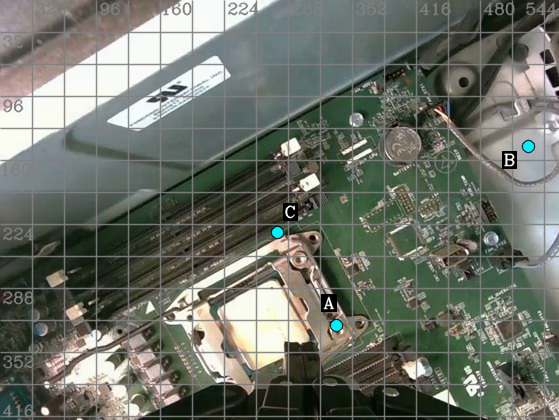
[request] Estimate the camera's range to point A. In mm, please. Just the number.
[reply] 191
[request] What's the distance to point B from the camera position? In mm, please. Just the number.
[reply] 204
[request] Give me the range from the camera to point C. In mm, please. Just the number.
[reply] 195
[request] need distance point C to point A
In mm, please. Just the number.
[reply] 61
